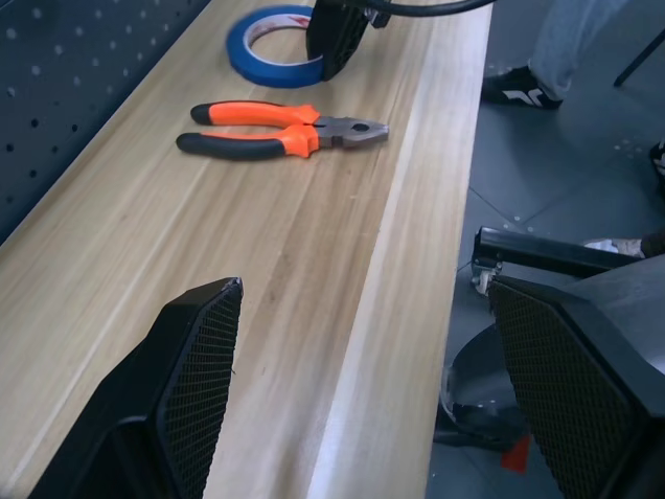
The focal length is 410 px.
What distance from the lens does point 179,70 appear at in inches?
14.67

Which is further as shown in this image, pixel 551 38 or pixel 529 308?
pixel 551 38

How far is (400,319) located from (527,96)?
54.78 inches

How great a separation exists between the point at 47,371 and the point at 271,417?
0.129 meters

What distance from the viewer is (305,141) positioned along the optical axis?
29.8 centimetres

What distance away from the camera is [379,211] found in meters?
0.285

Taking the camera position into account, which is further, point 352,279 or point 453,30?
point 453,30

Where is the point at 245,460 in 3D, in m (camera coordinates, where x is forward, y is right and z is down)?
(0.201, -0.043, 0.104)

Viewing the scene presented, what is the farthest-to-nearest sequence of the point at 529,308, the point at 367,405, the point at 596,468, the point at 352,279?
1. the point at 352,279
2. the point at 367,405
3. the point at 529,308
4. the point at 596,468

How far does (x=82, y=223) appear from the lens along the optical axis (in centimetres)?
28.1

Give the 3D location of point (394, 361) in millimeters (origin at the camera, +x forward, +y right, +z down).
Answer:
(227, 34, 62)

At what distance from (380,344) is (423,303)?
0.123 ft

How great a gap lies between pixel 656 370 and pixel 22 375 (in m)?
0.280

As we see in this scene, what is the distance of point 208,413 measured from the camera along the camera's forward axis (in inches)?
3.05

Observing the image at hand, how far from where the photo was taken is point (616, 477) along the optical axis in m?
0.061

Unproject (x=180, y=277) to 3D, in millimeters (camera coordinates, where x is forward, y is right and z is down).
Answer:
(258, -95, 18)

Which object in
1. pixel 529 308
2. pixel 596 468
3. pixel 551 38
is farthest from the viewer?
pixel 551 38

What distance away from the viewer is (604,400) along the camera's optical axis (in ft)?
0.204

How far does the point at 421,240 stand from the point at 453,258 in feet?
0.077

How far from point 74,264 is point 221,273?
0.317 ft

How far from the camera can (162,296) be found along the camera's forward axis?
251mm

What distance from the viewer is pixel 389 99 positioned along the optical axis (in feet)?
1.149

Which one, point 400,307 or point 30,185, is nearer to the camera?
point 400,307
